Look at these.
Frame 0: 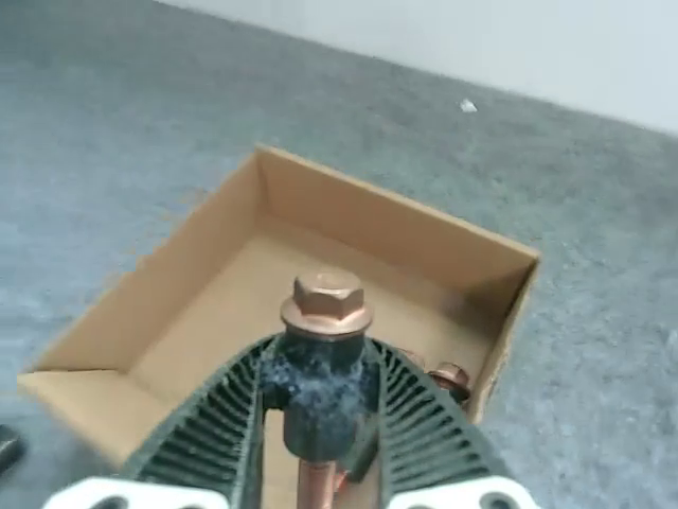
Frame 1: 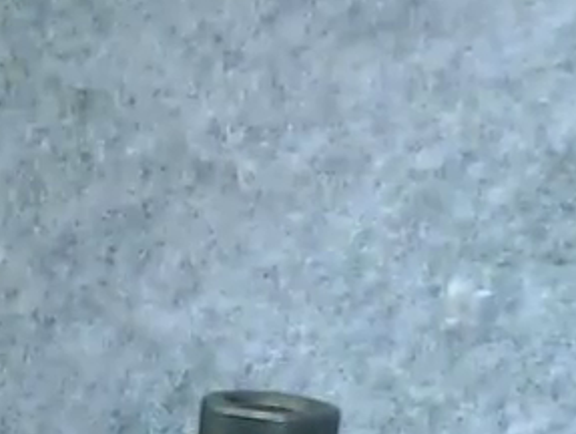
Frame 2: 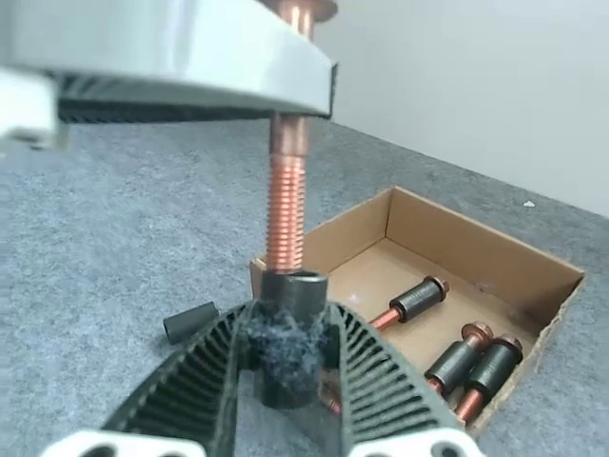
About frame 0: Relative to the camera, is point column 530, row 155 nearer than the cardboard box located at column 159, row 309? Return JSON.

{"value": false}

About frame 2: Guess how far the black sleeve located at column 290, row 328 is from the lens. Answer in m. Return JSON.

{"value_m": 0.105}

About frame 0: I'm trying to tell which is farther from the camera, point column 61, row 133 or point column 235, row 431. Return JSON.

{"value": "point column 61, row 133"}

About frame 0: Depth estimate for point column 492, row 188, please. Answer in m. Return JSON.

{"value_m": 0.300}

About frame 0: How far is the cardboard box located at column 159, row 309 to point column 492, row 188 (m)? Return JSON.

{"value_m": 0.205}

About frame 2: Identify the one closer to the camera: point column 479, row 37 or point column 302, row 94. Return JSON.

{"value": "point column 302, row 94"}

